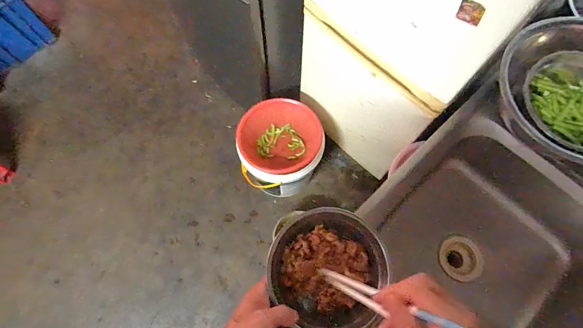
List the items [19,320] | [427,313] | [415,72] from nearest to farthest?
1. [427,313]
2. [415,72]
3. [19,320]

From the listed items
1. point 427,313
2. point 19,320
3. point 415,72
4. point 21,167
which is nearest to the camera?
point 427,313

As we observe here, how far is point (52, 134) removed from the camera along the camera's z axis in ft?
5.466

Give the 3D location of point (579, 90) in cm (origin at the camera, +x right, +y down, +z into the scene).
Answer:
(65.3, -16.6, 71.9)

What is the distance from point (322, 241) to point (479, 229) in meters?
0.583

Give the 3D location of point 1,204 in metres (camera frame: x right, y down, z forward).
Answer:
(-1.395, 0.194, 1.524)

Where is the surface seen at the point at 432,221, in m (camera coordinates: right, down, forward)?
(0.373, 0.151, 0.837)

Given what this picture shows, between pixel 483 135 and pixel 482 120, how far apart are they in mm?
36

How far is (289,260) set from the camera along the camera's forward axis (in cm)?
44.2

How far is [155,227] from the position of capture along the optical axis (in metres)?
1.466

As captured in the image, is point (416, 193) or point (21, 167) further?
point (21, 167)

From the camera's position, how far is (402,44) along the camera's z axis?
758mm

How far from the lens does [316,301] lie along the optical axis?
1.438ft

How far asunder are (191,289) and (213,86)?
3.239 feet

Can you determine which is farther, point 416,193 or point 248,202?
point 248,202

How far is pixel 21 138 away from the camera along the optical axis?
1.619 meters

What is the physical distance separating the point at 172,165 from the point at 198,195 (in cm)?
22.0

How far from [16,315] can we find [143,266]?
20.84 inches

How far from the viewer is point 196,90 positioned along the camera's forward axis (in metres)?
1.675

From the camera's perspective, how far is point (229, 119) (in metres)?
1.568

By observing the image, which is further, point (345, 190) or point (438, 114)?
point (345, 190)

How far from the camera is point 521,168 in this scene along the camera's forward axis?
0.755 m

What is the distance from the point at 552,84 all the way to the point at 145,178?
1580mm
